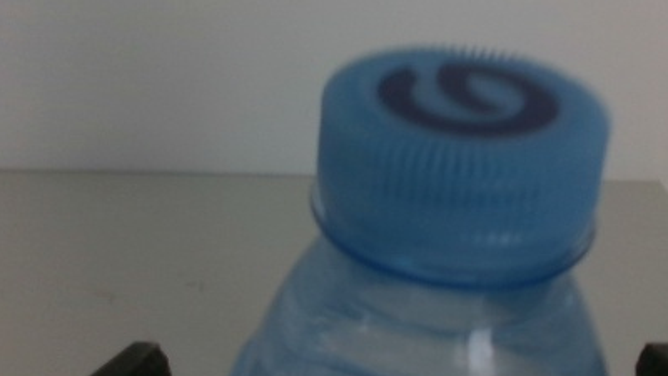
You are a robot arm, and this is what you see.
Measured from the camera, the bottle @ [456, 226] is 32.7 centimetres away.
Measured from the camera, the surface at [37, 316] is 27.0 centimetres away.
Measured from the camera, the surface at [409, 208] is 33.5 centimetres away.
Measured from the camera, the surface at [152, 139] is 36.0 centimetres away.
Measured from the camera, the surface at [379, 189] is 33.9 centimetres away.
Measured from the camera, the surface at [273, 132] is 36.2 centimetres away.
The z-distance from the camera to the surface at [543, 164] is 34.4 centimetres.
